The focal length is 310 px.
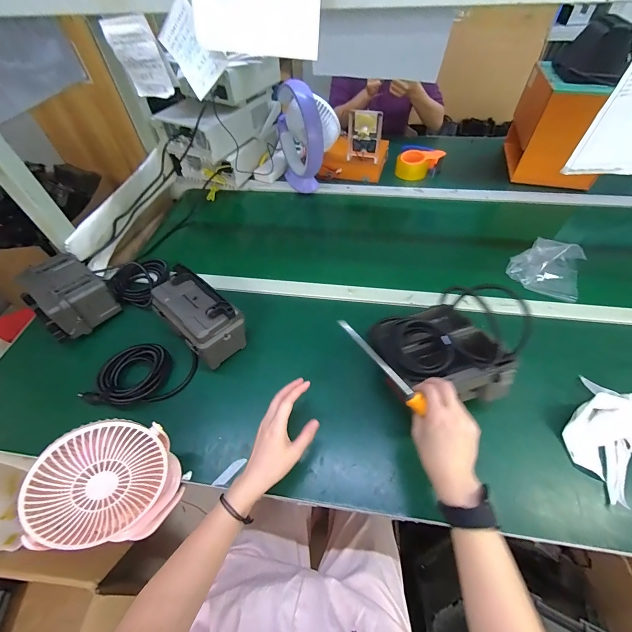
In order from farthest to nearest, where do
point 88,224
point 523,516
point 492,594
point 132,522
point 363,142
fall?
point 363,142 > point 88,224 > point 523,516 > point 132,522 > point 492,594

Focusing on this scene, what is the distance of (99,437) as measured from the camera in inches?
15.17

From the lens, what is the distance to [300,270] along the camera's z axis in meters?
1.051

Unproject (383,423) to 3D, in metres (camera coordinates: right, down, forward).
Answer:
(0.118, 0.189, 0.535)

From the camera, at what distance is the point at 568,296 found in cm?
65.9

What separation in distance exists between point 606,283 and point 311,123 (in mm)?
1467

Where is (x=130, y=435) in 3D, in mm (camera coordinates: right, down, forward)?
(-247, 159, 408)

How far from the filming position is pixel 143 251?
32.54 inches

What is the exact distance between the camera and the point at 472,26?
4.720ft

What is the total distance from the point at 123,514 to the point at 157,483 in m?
0.049

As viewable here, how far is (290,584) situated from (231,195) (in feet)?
3.282

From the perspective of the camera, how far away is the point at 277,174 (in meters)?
0.998

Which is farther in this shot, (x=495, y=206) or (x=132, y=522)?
(x=495, y=206)

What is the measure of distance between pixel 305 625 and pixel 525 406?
496mm

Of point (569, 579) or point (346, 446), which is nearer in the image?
point (346, 446)

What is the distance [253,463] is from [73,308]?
47.8cm

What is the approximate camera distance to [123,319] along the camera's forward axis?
693 millimetres

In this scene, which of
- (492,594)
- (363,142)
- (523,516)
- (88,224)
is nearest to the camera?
(492,594)

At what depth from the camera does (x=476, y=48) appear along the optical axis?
4.903 ft

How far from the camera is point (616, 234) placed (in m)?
1.354

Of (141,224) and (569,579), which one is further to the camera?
(141,224)

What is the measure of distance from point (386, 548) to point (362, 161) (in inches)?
39.46

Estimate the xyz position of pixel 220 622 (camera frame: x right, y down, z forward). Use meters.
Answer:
(-0.141, 0.452, 0.450)
